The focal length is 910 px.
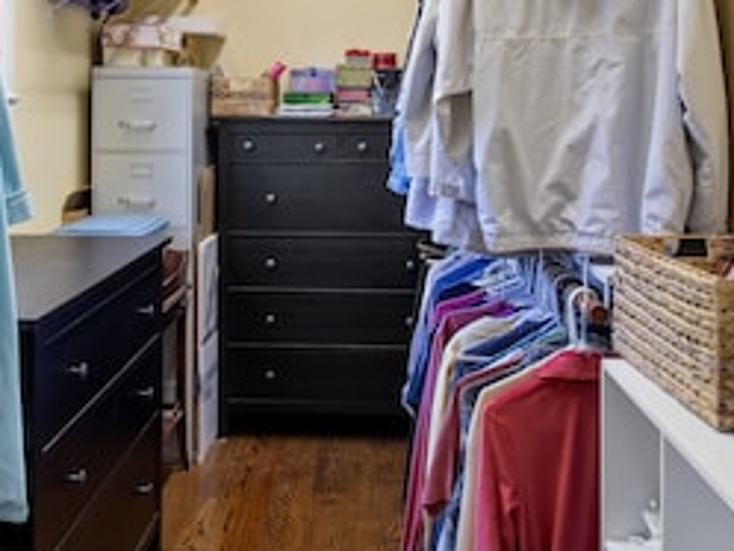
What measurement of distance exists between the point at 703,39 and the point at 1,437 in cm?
143

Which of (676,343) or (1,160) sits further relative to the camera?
(1,160)

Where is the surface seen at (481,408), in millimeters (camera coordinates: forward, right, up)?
(1698, 206, -232)

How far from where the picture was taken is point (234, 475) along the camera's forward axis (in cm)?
359

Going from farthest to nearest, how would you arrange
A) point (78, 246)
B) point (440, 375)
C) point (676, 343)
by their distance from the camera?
point (78, 246)
point (440, 375)
point (676, 343)

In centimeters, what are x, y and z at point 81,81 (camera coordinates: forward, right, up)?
(356, -115, 79)

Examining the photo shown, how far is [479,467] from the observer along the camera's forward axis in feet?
5.58

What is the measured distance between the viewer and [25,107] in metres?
2.98

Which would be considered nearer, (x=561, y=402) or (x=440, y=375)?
(x=561, y=402)

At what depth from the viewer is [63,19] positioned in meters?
3.34

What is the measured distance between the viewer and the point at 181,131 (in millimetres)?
3502

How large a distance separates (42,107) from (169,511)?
1485 millimetres

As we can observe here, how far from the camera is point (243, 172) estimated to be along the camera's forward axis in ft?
12.4

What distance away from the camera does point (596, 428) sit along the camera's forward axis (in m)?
1.72

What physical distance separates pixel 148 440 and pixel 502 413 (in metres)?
1.33

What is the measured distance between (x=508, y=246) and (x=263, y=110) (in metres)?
2.27

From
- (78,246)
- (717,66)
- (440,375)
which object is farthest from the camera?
(78,246)

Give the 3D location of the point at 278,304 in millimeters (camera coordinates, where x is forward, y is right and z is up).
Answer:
(3887, -378, -111)

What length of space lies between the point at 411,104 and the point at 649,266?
2.40ft

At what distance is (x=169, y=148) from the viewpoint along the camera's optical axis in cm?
352

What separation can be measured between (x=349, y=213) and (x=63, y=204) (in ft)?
3.75

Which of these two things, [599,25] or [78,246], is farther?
[78,246]

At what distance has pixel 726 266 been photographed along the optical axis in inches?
62.3
